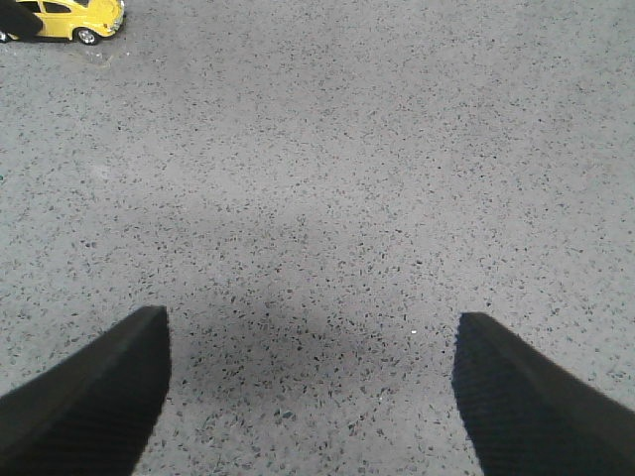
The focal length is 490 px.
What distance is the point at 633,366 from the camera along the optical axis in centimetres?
26.8

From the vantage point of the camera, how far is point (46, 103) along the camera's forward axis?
1.159 feet

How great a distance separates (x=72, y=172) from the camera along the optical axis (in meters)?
0.32

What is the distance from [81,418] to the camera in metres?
0.08

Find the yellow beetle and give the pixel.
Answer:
(69, 20)

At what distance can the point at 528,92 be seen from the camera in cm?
37.0

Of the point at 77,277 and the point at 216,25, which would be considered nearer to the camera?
the point at 77,277

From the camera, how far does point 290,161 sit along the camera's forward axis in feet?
1.09

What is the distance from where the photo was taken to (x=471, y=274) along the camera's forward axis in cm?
29.3

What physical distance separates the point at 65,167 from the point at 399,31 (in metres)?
0.27

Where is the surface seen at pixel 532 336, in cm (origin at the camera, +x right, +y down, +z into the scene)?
(12.2, 6.1, 27.4)

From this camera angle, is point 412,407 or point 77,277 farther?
point 77,277

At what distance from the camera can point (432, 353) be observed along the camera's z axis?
0.879 feet

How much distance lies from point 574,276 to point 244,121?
237 millimetres

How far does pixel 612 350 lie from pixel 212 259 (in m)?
0.23

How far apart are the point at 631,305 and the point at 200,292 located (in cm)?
25.0

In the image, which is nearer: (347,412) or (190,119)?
(347,412)

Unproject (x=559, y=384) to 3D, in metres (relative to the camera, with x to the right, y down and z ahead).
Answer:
(0.041, 0.027, 0.083)
